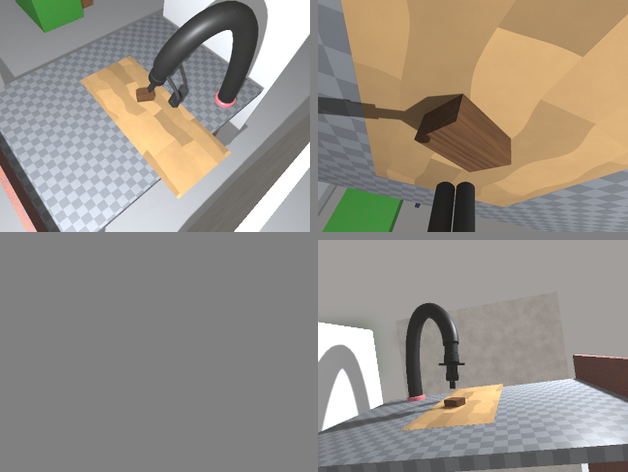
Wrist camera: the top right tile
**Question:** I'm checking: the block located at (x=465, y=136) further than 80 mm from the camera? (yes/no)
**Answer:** Yes

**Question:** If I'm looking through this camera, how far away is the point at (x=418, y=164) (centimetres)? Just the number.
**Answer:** 25.6

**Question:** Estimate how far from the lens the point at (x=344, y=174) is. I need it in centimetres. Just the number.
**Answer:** 35.6

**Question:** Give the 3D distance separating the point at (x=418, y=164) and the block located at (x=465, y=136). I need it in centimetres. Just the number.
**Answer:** 16.2

